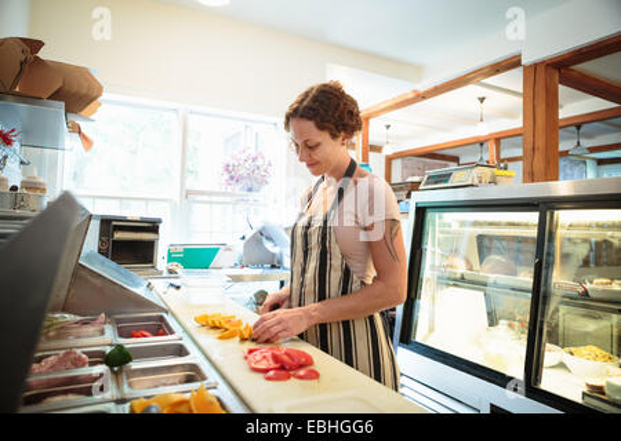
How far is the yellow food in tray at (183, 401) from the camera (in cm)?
68.6
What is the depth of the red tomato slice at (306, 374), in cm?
88.0
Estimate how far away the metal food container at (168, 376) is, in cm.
92.6
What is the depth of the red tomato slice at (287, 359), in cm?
92.4
